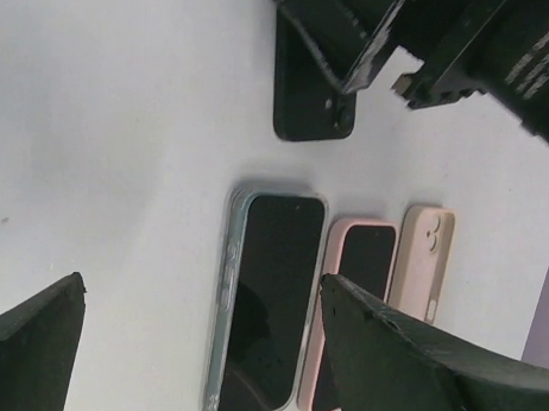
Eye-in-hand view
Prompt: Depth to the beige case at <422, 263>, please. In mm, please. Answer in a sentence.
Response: The camera is 421 mm from the beige case at <422, 263>.

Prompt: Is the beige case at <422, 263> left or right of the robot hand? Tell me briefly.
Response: Right, no doubt.

